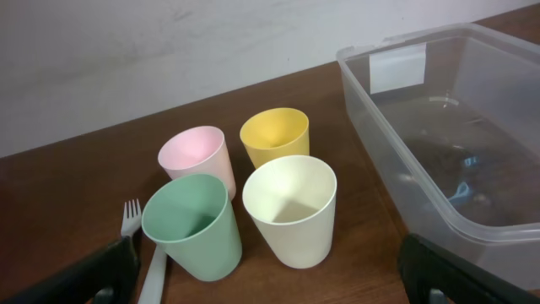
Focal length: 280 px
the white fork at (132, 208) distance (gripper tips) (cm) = 34.3
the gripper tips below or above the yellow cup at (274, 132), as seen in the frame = below
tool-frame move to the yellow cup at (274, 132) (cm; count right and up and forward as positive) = 0.4, -5.4, 24.3
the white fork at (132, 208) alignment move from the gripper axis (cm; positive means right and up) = -19.3, -16.2
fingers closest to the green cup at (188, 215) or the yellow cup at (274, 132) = green cup
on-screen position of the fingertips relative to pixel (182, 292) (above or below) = above
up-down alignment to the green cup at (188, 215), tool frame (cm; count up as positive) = -11.2
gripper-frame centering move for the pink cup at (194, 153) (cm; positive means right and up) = -9.6, -7.8
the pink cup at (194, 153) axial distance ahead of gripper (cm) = 23.5
